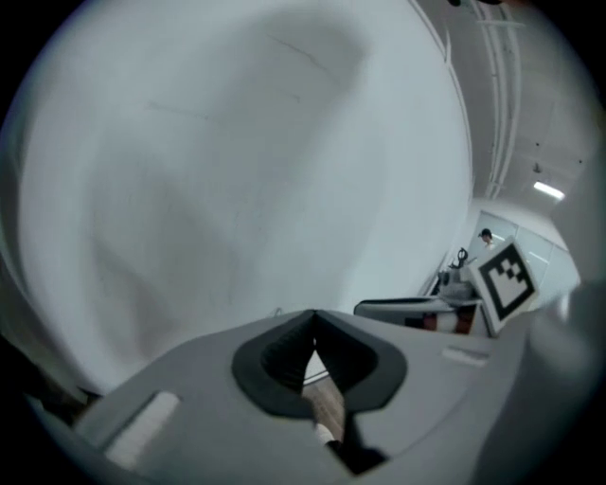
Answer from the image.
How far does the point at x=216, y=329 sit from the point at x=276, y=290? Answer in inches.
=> 6.7 in
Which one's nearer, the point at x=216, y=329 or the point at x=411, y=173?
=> the point at x=216, y=329
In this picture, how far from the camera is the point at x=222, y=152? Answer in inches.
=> 6.3 in
